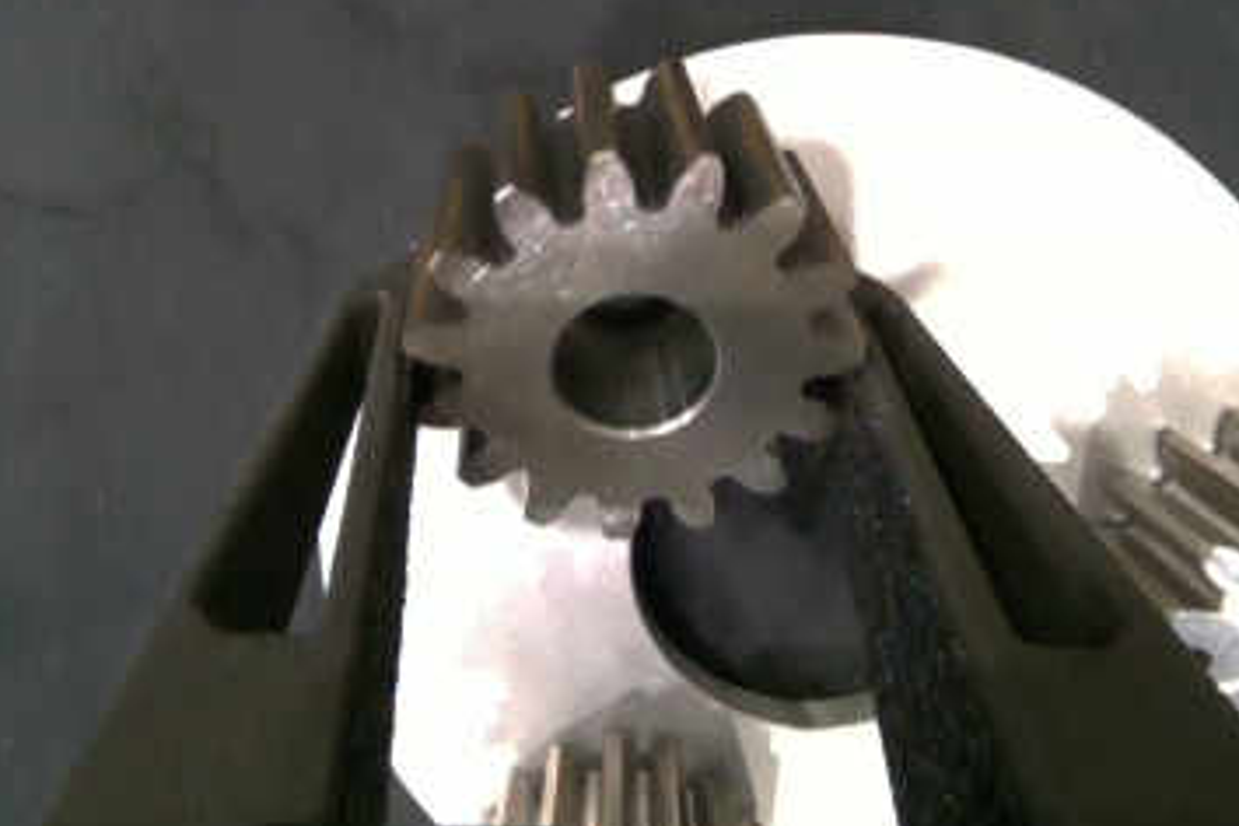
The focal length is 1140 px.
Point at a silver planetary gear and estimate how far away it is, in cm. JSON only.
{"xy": [614, 397], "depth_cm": 11.2}
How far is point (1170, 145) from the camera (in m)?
0.138
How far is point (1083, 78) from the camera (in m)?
0.147
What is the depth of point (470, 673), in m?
0.154
